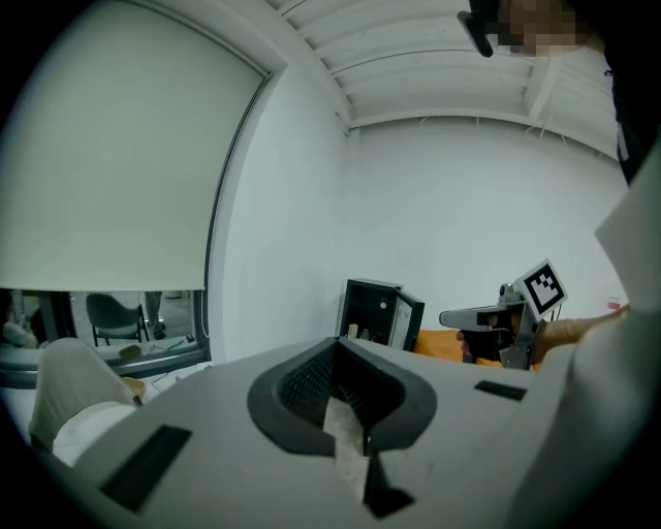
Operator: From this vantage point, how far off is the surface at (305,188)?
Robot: 110.2 cm
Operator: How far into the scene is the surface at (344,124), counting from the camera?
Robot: 146.0 cm
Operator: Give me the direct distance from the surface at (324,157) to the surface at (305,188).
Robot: 44.1 cm
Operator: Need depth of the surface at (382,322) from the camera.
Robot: 105.8 cm
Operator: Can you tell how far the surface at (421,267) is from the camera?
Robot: 119.4 cm
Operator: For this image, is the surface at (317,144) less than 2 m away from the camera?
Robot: yes
